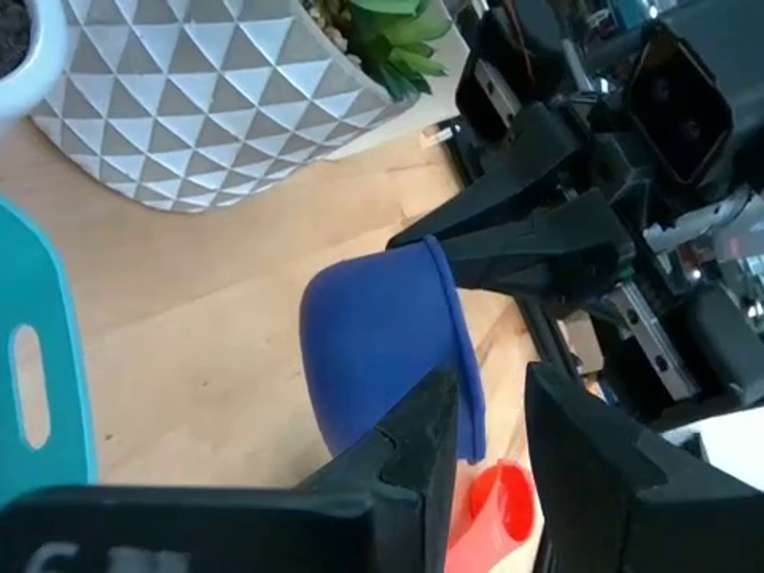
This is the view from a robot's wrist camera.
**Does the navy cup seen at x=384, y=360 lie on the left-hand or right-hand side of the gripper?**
The navy cup seen at x=384, y=360? left.

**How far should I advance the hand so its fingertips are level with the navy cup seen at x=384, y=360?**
Estimated 3.8 centimeters.

